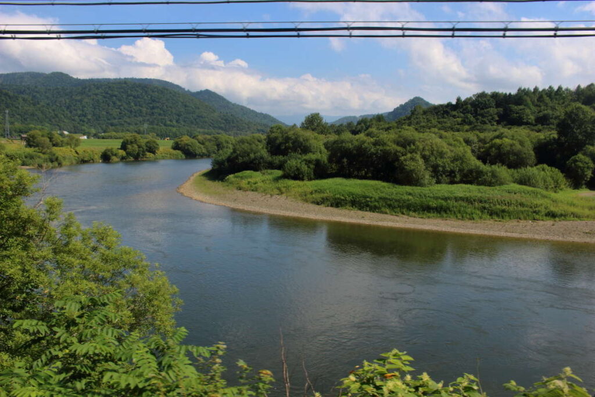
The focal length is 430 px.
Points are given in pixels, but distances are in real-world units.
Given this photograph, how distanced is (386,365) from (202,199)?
34.6m

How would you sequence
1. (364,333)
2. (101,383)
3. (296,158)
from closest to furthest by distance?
(101,383) < (364,333) < (296,158)

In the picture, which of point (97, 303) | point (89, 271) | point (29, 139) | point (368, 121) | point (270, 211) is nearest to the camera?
point (97, 303)

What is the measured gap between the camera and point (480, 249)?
2316 centimetres

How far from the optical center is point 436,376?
1061cm

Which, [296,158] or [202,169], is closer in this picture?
[296,158]

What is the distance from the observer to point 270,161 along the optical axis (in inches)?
1777

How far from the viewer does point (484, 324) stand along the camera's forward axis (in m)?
13.5

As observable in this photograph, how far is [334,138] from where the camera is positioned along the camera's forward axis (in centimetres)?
4328

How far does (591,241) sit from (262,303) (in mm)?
21101

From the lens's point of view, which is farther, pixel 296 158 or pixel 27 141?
pixel 27 141

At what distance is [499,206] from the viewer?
1166 inches

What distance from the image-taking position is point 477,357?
11602 millimetres

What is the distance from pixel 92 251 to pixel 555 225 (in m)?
27.7

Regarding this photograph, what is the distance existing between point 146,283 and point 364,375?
7.52m

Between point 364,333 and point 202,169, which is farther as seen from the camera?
point 202,169

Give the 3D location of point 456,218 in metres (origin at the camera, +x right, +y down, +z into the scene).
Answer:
(11.01, 1.37, 29.73)

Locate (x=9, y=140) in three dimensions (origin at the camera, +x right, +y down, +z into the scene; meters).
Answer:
(-41.69, -8.41, 62.12)

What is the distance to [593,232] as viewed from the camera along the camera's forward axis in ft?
86.2

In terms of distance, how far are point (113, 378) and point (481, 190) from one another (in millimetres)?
31630

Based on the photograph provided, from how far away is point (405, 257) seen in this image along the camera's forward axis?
2106 centimetres

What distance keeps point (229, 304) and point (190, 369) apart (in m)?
10.7

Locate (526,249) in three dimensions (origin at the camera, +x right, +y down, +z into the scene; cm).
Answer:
(1252, 276, 2344)
